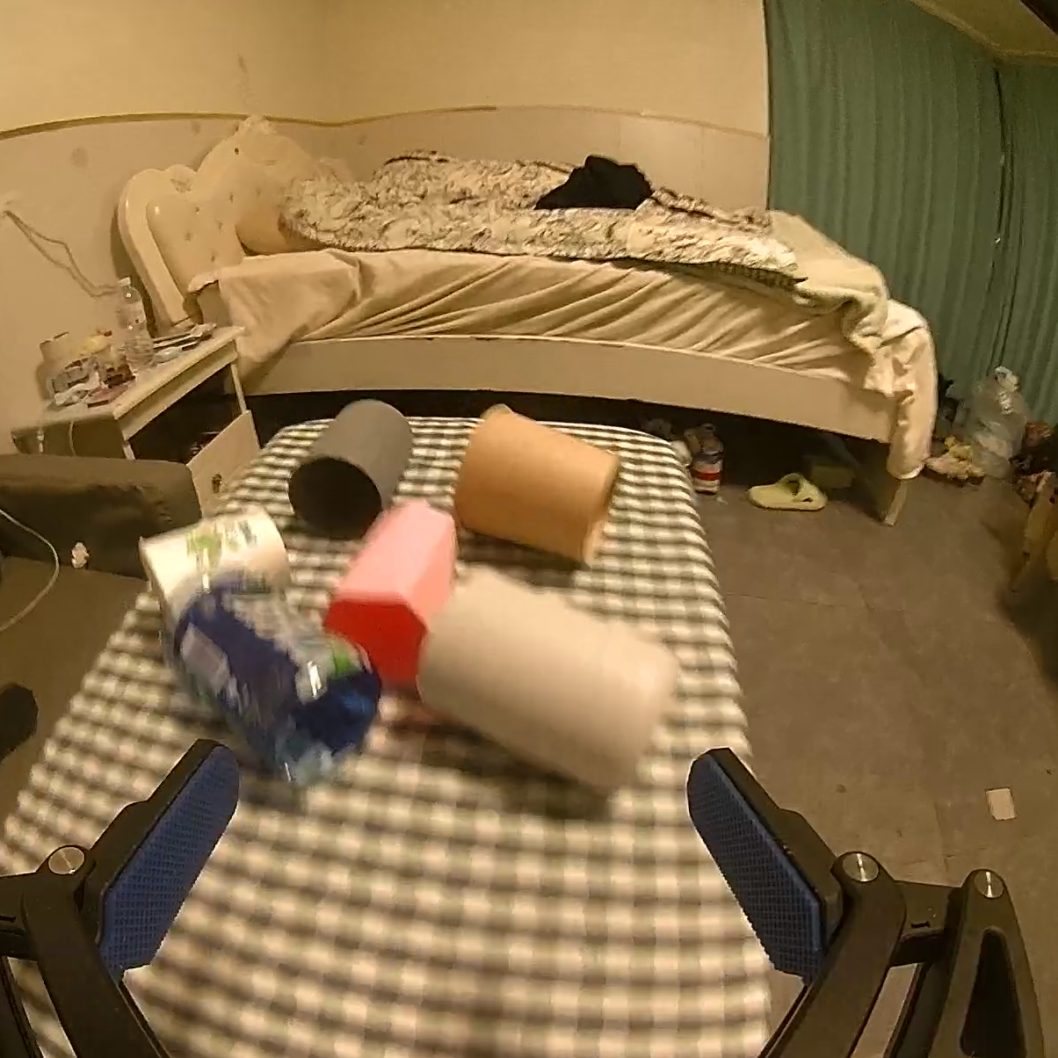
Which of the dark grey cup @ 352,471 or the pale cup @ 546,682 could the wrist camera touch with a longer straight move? the dark grey cup
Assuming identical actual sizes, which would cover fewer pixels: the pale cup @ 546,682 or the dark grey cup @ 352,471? the dark grey cup
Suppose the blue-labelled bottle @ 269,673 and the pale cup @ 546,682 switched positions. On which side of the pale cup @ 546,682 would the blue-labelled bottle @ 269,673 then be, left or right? right
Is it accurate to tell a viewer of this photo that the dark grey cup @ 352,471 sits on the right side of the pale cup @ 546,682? no
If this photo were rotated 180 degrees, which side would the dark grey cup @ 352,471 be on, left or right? right
